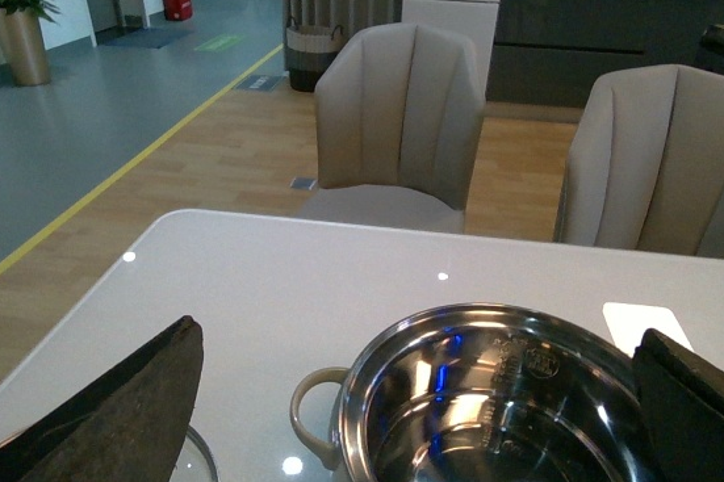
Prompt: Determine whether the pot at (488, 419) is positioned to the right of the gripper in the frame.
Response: Yes

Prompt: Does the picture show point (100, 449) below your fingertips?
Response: Yes.

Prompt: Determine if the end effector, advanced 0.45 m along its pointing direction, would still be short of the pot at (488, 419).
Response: No

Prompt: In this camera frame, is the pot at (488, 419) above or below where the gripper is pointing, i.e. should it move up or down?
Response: Judging by the wrist camera, the tool tip reaches alignment with the pot at (488, 419) by moving down.

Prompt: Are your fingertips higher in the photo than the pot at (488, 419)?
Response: Yes.

